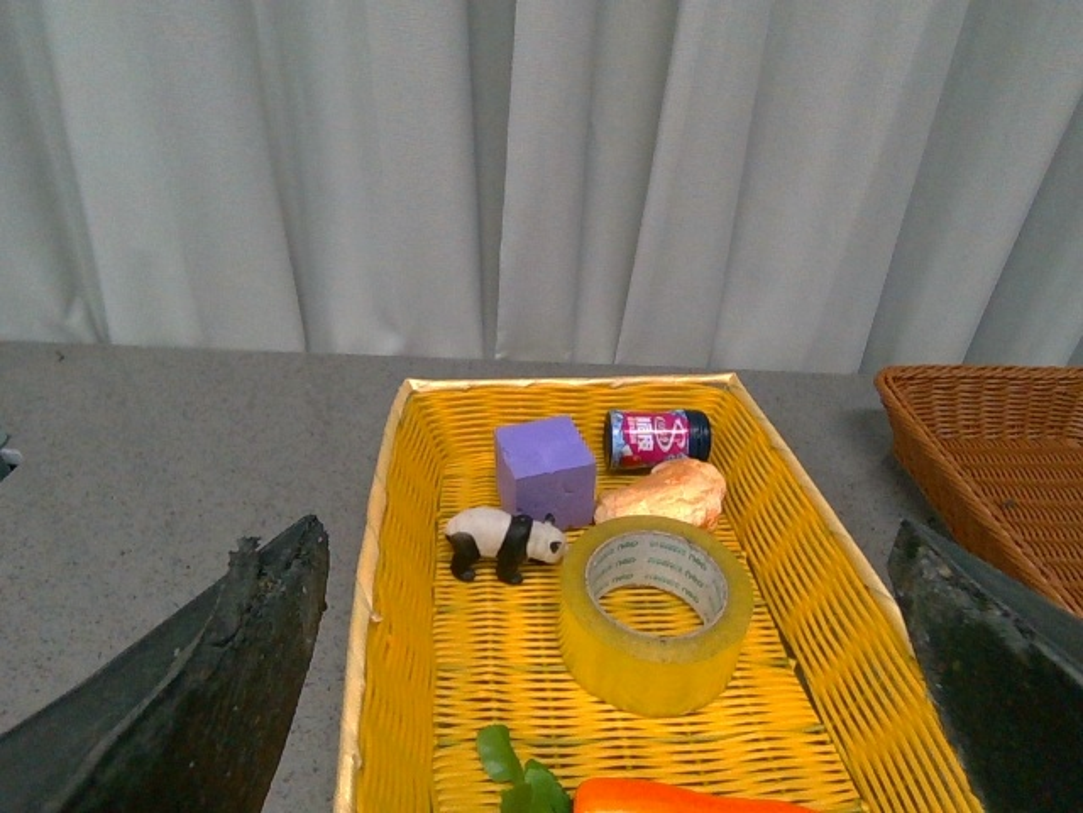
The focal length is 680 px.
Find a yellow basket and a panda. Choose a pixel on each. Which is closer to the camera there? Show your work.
Yellow basket: at (824, 724), depth ≈ 37.0 cm
Panda: at (479, 532), depth ≈ 43.0 cm
Compare the depths: 37.0 < 43.0
Answer: yellow basket
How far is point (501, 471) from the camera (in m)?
0.472
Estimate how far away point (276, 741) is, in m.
0.085
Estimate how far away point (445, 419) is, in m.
0.549
